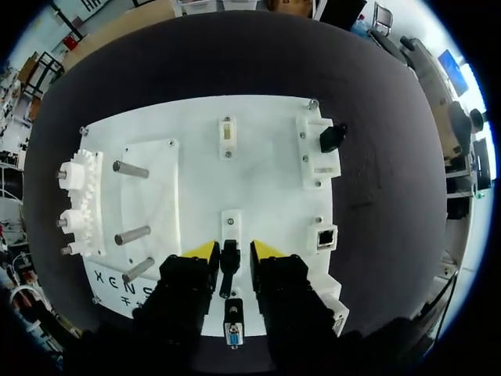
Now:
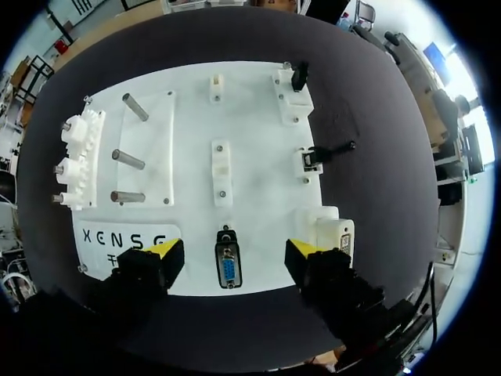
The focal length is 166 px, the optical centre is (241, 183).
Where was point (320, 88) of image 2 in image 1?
[348, 131]
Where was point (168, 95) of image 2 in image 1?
[170, 146]
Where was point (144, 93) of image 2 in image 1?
[144, 136]
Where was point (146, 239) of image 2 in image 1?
hidden
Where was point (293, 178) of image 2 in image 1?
[305, 248]
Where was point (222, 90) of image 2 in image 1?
[235, 144]
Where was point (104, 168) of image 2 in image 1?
[109, 218]
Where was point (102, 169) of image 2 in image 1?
[107, 220]
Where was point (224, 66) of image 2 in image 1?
[238, 101]
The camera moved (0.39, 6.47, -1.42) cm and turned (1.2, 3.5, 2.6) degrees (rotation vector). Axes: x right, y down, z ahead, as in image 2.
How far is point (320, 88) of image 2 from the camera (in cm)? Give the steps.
Same point in image 1: (348, 131)
Lens distortion: too large to triangulate
Depth by eye ≈ 17.4 cm
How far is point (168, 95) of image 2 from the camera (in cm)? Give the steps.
Same point in image 1: (170, 146)
Lens distortion: too large to triangulate
Depth by eye ≈ 14.4 cm
